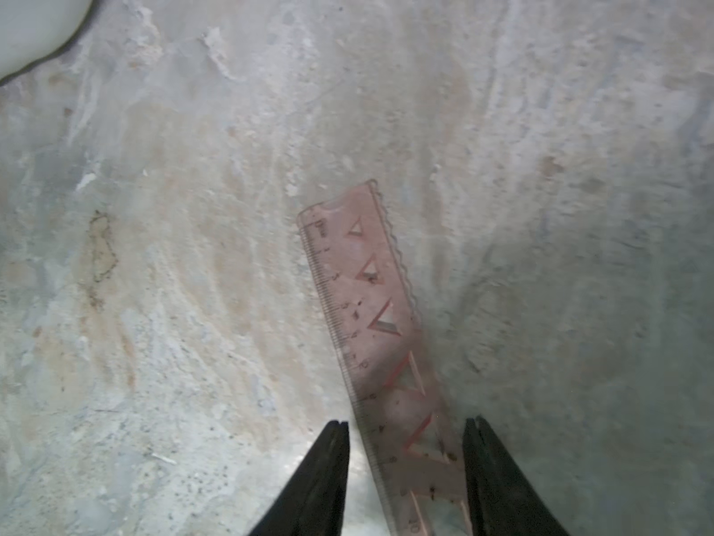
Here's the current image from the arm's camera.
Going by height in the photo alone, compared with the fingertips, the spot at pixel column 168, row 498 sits lower.
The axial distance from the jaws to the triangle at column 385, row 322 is 0.024m.
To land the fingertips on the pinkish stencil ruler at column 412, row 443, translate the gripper 0.004m right, 0.009m down and 0.004m forward.
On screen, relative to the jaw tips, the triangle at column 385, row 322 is higher.
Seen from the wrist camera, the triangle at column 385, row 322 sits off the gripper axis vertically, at 0.023m up.
